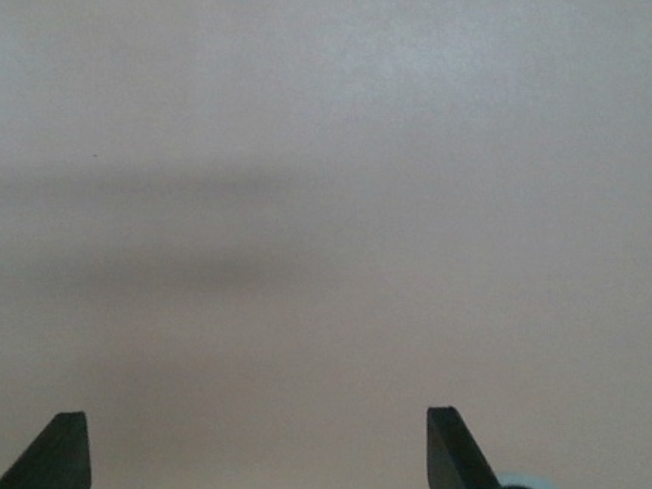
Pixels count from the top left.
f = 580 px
(1) Can you tell how far the spot at pixel <511, 177> is from the camera?
Solution: 0.616 m
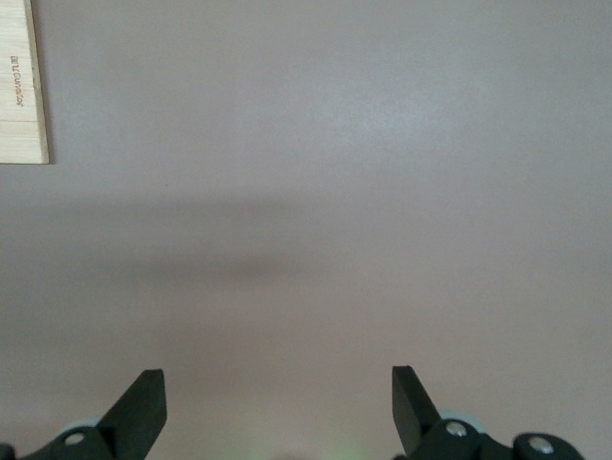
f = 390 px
(2) Can you tell how far the spot at pixel <120, 262> is from the camera?
Solution: 0.638 m
